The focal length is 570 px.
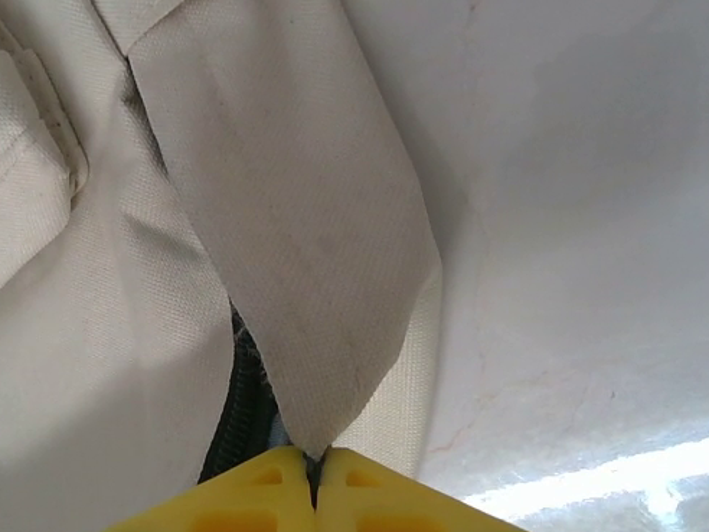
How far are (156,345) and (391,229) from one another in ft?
0.278

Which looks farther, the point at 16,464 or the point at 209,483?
the point at 16,464

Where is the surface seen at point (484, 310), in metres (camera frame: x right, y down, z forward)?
(0.030, 0.010, 0.133)

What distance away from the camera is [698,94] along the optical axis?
0.357 ft

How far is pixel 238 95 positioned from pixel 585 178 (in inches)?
2.96

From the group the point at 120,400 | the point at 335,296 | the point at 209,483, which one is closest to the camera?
the point at 209,483

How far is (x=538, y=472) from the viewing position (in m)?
0.138

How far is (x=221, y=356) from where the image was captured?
153mm

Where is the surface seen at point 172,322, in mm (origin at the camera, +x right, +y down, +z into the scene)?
(-51, 16, 154)

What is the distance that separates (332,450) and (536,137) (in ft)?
0.249

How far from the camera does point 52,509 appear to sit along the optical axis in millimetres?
204

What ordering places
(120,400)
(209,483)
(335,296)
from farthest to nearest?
(120,400) → (335,296) → (209,483)

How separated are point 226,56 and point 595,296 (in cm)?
9.5

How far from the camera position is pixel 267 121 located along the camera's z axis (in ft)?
0.401

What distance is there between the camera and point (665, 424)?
0.411 ft

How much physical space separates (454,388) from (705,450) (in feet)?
0.173

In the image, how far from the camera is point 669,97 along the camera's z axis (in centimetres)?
11.0

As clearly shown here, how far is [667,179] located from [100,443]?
0.182 m

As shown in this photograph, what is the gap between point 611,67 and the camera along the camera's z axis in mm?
112

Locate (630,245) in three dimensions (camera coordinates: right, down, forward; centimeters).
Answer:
(5.6, -0.4, 11.9)

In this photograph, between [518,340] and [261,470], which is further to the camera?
[518,340]

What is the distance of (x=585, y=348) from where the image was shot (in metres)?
0.127

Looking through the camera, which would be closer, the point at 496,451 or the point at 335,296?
the point at 335,296
